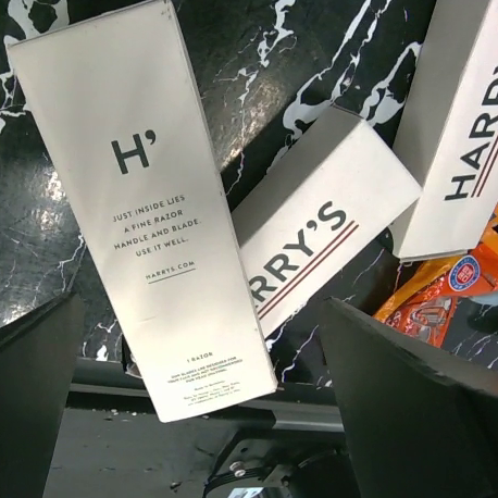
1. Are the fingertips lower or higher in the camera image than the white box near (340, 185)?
lower
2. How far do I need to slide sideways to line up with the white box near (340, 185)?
right 6.7 centimetres
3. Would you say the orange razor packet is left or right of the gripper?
right
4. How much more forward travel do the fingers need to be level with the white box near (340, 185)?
7.0 centimetres
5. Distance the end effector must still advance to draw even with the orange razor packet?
7.4 centimetres
